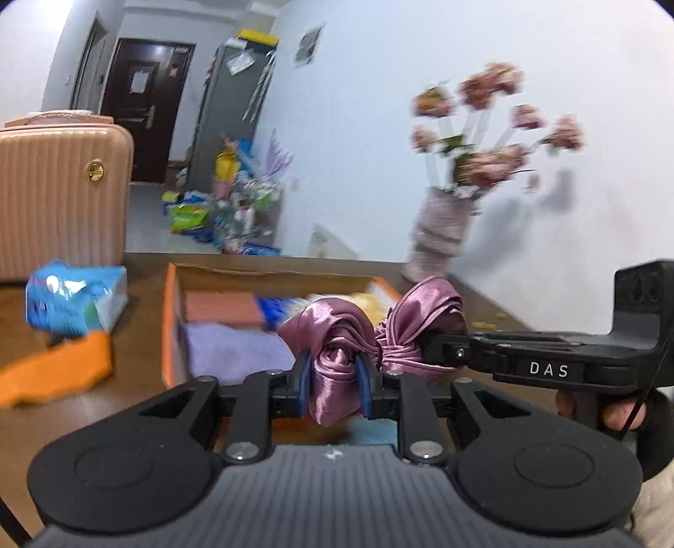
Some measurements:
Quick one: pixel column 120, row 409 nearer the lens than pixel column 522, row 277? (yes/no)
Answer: Yes
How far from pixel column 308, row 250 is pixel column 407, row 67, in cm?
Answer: Approximately 108 cm
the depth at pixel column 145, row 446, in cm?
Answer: Approximately 5 cm
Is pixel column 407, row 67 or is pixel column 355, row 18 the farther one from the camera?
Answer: Pixel column 355, row 18
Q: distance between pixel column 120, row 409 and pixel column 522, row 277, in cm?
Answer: Approximately 89 cm
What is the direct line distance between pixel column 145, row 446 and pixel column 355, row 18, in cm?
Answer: Approximately 206 cm
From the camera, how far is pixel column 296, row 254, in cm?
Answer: Approximately 189 cm
